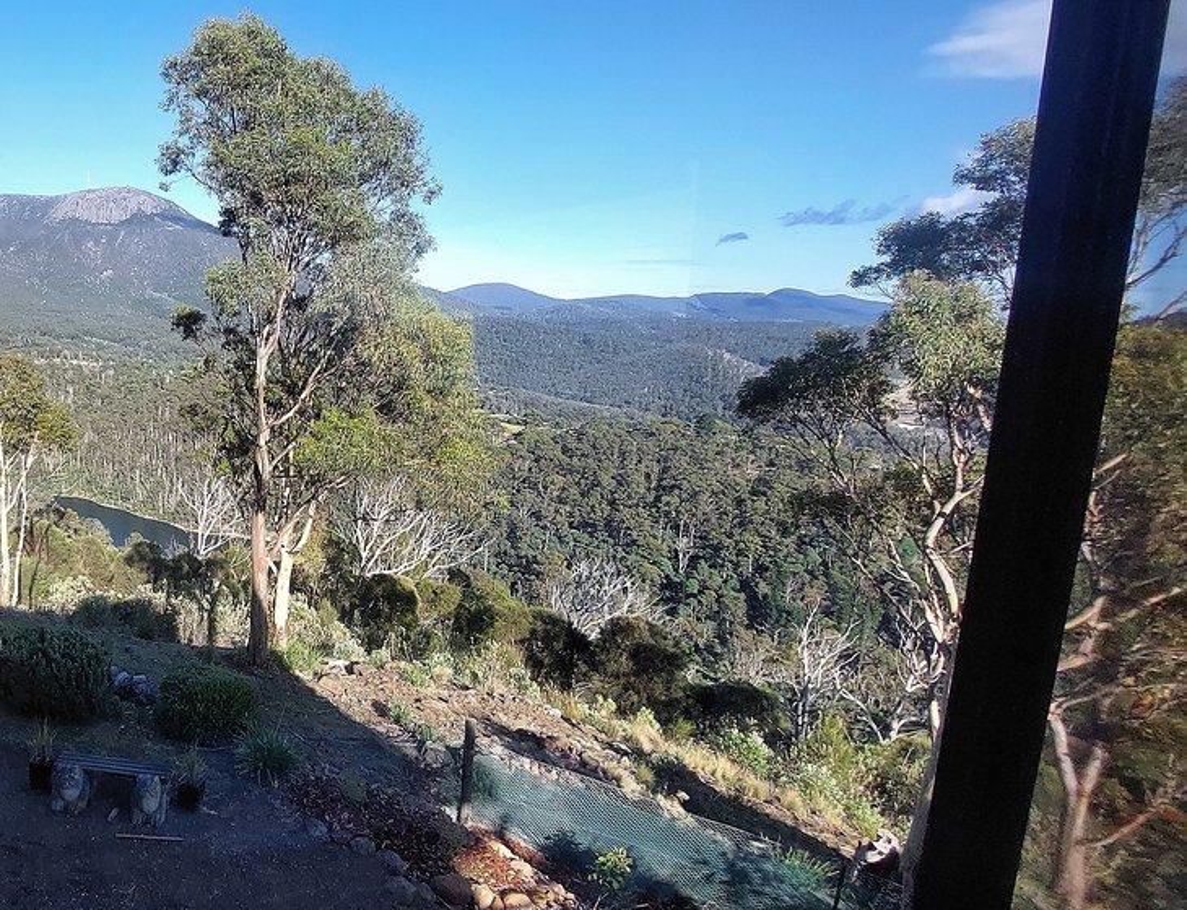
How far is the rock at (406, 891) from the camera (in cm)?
429.3
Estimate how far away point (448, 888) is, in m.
4.40
